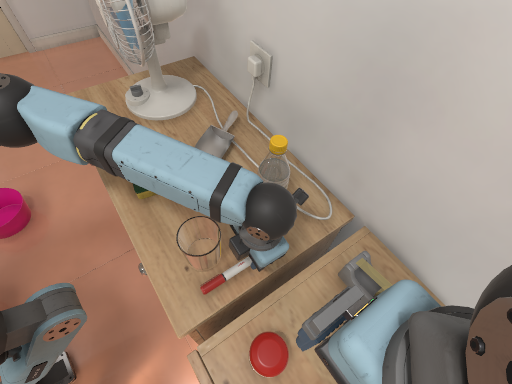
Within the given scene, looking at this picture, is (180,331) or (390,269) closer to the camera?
(180,331)

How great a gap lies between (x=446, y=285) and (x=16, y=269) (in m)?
1.713

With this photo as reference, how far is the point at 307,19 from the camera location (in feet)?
1.665

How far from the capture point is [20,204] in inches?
59.75

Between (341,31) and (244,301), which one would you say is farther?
(244,301)

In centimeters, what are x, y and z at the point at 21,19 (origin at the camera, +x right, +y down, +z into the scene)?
(-186.1, -136.9, 219.8)

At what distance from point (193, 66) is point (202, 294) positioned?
77.8 cm

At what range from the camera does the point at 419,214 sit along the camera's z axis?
1.627ft

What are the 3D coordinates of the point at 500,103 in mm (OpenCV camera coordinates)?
(289, -105, 327)

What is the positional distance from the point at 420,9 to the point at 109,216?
5.171 feet

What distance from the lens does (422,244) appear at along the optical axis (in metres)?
0.521

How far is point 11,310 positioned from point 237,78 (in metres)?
0.883

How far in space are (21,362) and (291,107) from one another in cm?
104.6

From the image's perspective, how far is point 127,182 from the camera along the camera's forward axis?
0.669 metres

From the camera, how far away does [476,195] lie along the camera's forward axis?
1.306 ft

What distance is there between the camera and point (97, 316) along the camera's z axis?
1.222 meters

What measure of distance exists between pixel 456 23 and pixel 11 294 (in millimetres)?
1767

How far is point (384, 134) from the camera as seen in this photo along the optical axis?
48.1 cm

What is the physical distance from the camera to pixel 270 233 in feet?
1.128

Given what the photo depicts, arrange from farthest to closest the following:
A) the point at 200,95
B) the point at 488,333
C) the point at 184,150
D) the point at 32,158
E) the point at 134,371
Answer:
the point at 32,158, the point at 134,371, the point at 200,95, the point at 184,150, the point at 488,333

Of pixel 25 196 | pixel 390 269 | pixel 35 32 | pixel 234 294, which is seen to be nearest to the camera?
pixel 234 294

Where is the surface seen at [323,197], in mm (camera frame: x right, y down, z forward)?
(164, 13, 672)

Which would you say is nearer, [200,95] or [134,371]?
[200,95]
